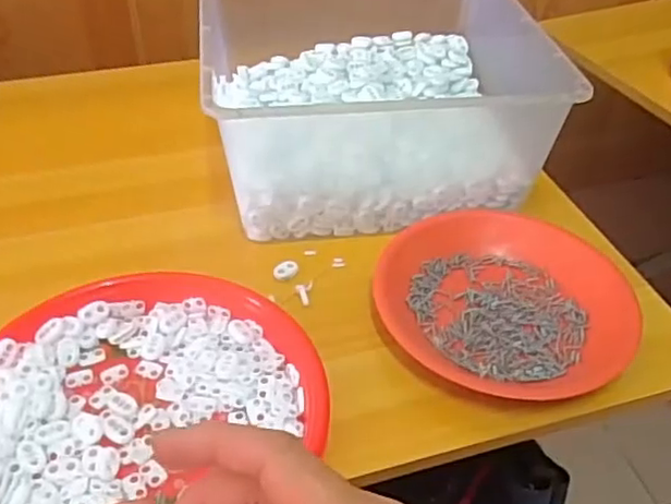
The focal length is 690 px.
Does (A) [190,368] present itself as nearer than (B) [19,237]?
Yes

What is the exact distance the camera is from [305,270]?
573mm

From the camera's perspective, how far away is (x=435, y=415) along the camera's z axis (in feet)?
1.566

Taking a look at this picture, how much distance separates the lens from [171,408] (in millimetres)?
464

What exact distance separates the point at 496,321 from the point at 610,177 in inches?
43.81

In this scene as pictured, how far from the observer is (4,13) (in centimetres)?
91.1

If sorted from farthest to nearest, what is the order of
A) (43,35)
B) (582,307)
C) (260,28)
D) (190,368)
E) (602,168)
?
(602,168) → (43,35) → (260,28) → (582,307) → (190,368)

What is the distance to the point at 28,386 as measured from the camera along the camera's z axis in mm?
460

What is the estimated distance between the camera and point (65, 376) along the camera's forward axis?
478mm

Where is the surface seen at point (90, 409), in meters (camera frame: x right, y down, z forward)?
(-0.162, 0.104, 0.462)

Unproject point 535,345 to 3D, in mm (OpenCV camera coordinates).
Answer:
(148, 69, 515)

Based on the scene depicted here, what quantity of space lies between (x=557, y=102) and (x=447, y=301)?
177 mm

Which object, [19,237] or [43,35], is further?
[43,35]

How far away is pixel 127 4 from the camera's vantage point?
94.2 centimetres

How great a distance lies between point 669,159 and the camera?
1.416 meters

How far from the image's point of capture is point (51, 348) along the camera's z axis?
487 millimetres

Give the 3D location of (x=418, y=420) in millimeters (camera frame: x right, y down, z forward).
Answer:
(57, 114, 474)

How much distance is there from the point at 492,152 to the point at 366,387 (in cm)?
24.9

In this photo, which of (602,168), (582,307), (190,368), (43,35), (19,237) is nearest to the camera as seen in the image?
(190,368)

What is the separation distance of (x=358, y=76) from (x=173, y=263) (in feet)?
0.859

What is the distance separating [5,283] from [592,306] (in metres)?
0.479

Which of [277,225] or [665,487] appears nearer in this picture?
[277,225]

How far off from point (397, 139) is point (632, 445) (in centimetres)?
65.2
